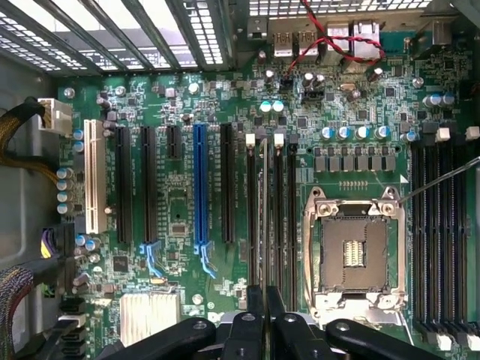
the bare CPU socket width estimate (m)	0.05
